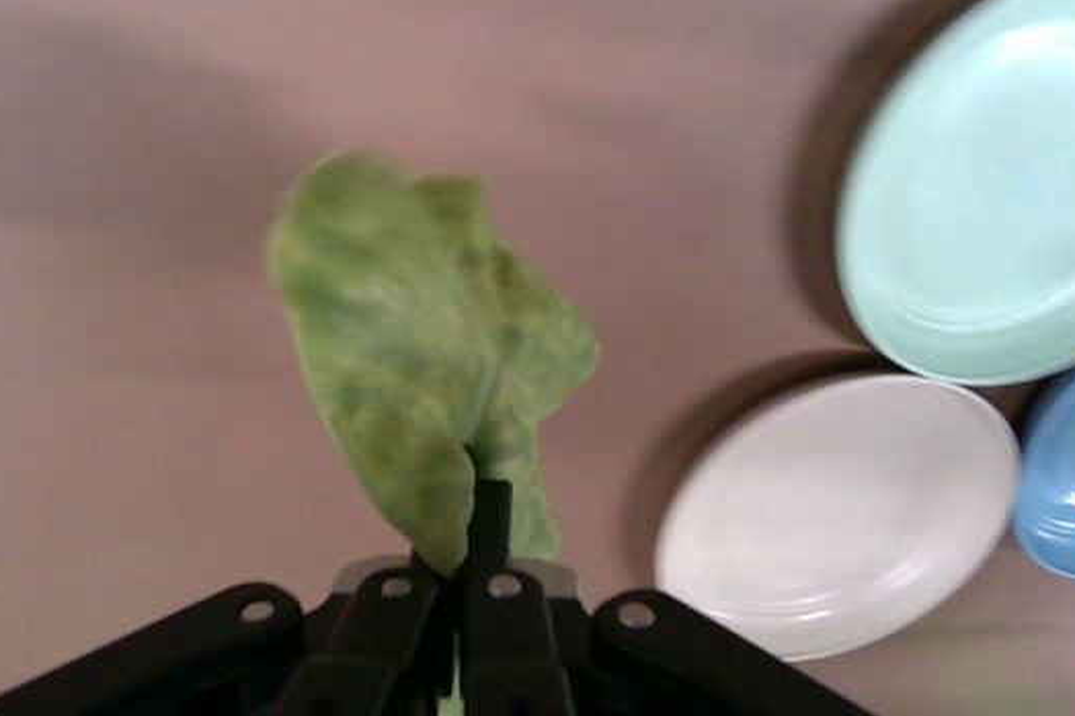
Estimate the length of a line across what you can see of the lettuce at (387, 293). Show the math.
Real size ≈ 9.3 cm
Edge pixels: (302, 182), (546, 498)
Size in the image = √((546 - 302)² + (498 - 182)²) = 399 px
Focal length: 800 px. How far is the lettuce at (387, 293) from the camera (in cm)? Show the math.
Distance = focal length × real size / size in the image = 800 × 9.3 / 399 = 18.6 cm
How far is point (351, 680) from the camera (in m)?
0.093
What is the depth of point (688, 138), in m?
0.330
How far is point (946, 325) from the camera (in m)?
0.379
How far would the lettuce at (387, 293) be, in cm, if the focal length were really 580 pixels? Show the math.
Distance = focal length × real size / size in the image = 580 × 9.3 / 399 = 13.5 cm
